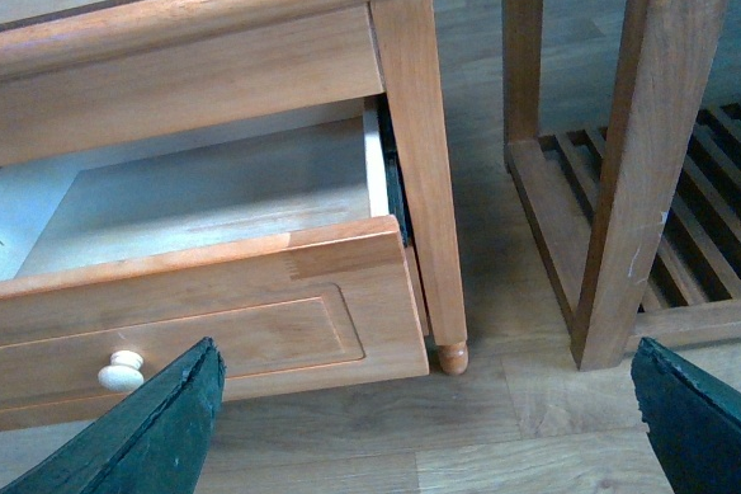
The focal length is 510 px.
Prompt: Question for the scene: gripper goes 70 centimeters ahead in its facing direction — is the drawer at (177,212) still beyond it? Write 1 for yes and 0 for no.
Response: 0

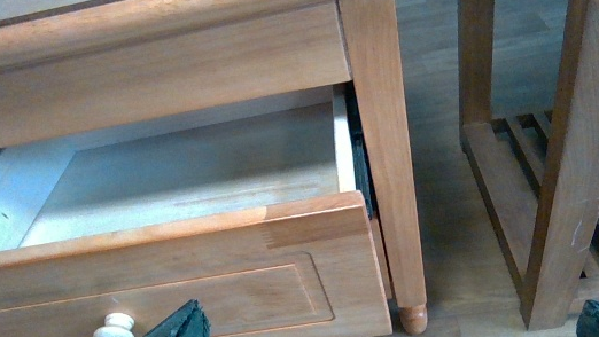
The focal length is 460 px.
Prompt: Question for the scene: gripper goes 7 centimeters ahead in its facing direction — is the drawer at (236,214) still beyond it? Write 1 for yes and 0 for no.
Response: 1

